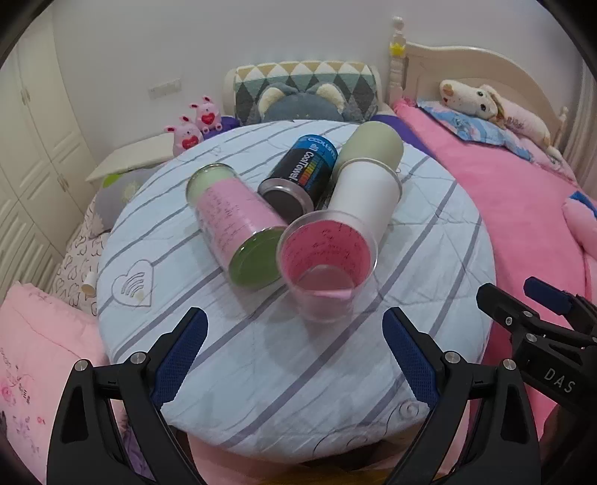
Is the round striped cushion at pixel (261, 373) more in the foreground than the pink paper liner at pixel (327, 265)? yes
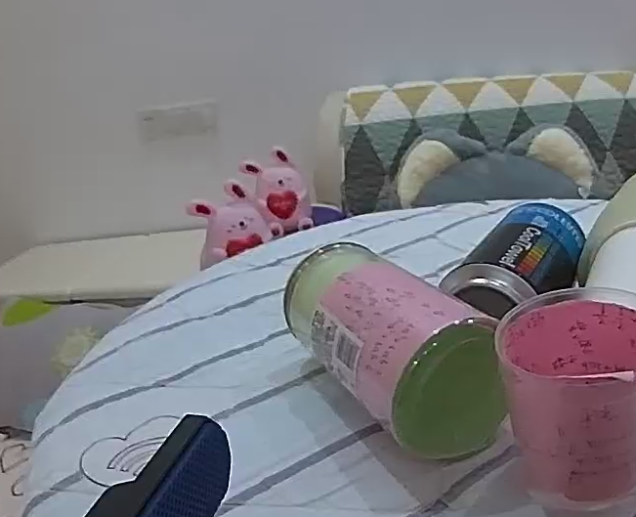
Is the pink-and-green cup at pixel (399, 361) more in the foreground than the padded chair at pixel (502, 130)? yes
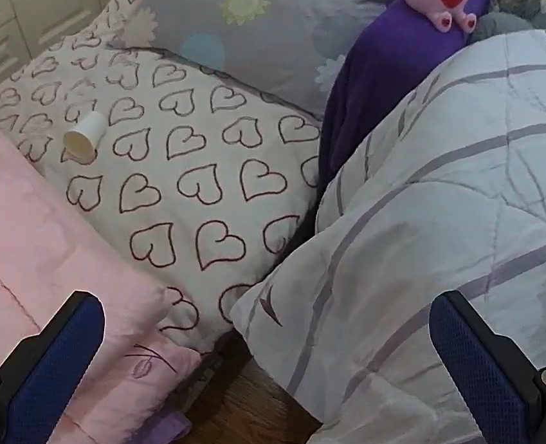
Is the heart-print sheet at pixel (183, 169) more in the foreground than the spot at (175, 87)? yes
